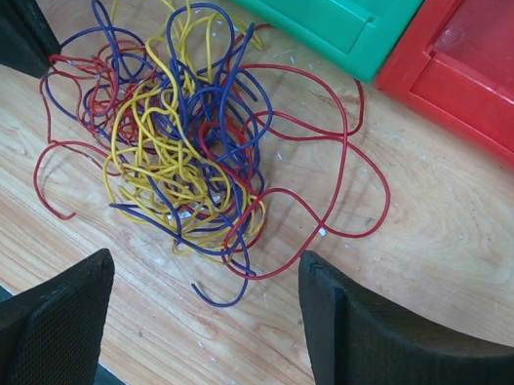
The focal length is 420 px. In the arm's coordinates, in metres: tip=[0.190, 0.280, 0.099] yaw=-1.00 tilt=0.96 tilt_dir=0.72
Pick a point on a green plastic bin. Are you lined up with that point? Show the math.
Green plastic bin: pixel (346, 13)
Going straight down, the gripper lands at: (244, 253)
Offset right in the picture ≈ 0.053 m
Offset up in the picture ≈ 0.109 m
Picture right, in the arm's axes = (cos(yaw), sin(yaw)) = (cos(-1.00), sin(-1.00)) = (0.540, -0.841)
Picture up, in the arm's axes = (-sin(yaw), cos(yaw)) = (0.841, 0.540)
Move = offset right · picture right + offset up · picture up = 0.053 · (0.540, -0.841) + 0.109 · (0.841, 0.540) = (0.120, 0.014) m
Goal = tip + move = (0.190, 0.280) + (0.120, 0.014) = (0.310, 0.294) m
Distance to move = √(0.120² + 0.014²) = 0.121 m
Lined up (within 0.02 m)? 0.121 ≥ 0.02, so no
